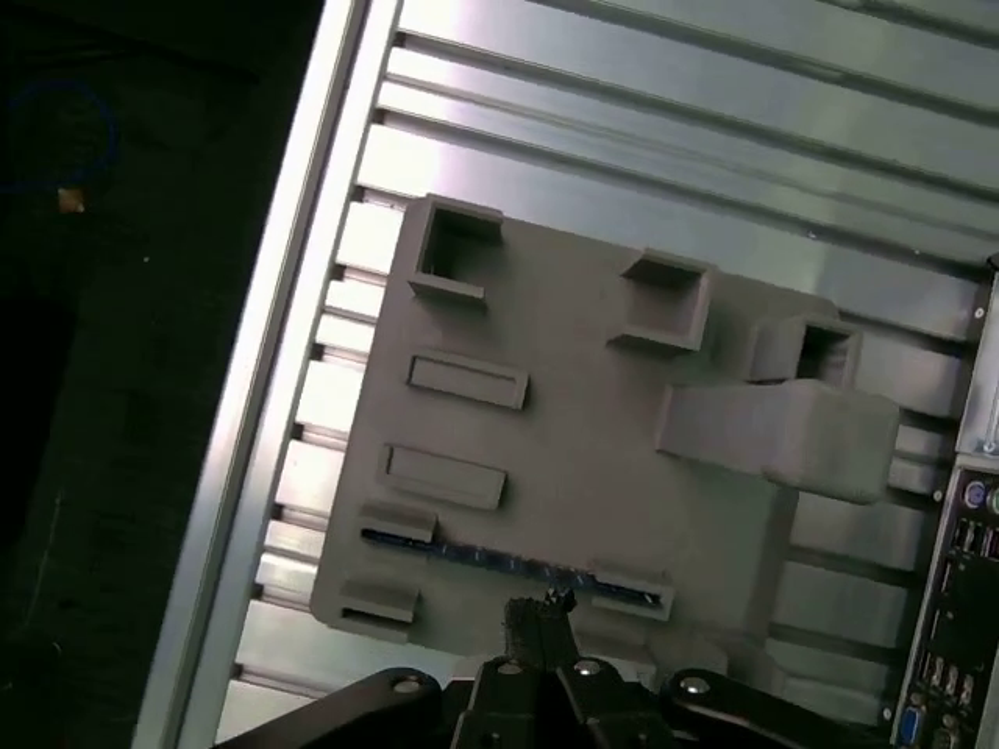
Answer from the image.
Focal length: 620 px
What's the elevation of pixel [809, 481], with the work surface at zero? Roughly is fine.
6 in.
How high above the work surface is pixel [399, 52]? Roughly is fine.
0 in.
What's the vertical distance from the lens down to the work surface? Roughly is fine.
12 in.
